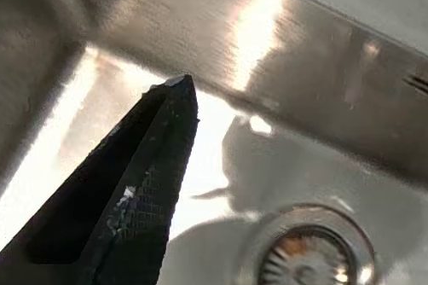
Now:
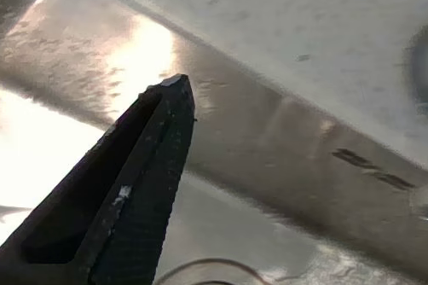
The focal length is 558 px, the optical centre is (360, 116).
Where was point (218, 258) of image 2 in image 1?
[312, 203]
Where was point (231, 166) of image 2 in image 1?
[315, 112]
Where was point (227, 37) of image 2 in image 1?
out of view
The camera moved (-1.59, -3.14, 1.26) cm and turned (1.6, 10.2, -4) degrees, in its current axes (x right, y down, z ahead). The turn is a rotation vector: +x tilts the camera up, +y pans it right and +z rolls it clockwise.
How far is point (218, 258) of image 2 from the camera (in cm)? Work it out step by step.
In image 1: (312, 203)
Lens distortion: small
Corrected for the turn = (312, 203) rotated by (-1.6, -10.2, 4) degrees = (202, 215)
Parallax in y = 215 - 258 = -43 px
Pixels from centre = 215 - 116 = 99 px
Depth = (focal length * move down - pixels from centre * move ahead) / parallax = (558 * (-3.14) - 99 * 1.26) / (-43) = (-1752.12 - 124.74) / (-43) = -1876.86 / (-43) = 43.6 cm
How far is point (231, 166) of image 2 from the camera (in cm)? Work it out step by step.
In image 1: (315, 112)
Lens distortion: small
Corrected for the turn = (315, 112) rotated by (-1.6, -10.2, 4) degrees = (212, 121)
Parallax in y = 121 - 166 = -45 px
Pixels from centre = 121 - 116 = 5 px
Depth = (focal length * move down - pixels from centre * move ahead) / parallax = (558 * (-3.14) - 5 * 1.26) / (-45) = (-1752.12 - 6.3) / (-45) = -1758.42 / (-45) = 39.1 cm
